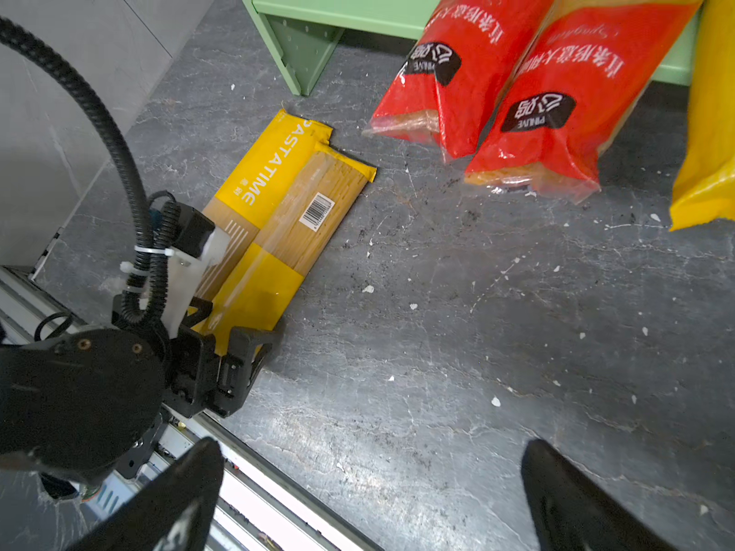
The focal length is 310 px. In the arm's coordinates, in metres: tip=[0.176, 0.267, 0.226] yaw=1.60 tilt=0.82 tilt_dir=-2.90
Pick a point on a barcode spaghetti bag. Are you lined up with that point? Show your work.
Barcode spaghetti bag: at (590, 64)
Spot straight below the gripper: (426, 410)
Gap right in the image ≈ 0.108 m
Gap up in the image ≈ 0.176 m
Image right, in the arm's axes = (cos(yaw), sin(yaw)) = (cos(1.60), sin(1.60)) = (-0.029, 1.000)
Image up, in the arm's axes = (-sin(yaw), cos(yaw)) = (-1.000, -0.029)
Move = gap right × image right + gap up × image up = 0.108 × (-0.029, 1.000) + 0.176 × (-1.000, -0.029) = (-0.179, 0.103) m
Goal = tip + move = (0.176, 0.267) + (-0.179, 0.103) = (-0.003, 0.370) m
Distance to move = √((-0.179)² + 0.103²) = 0.207 m
Lined up (within 0.02 m)? 0.207 ≥ 0.02, so no
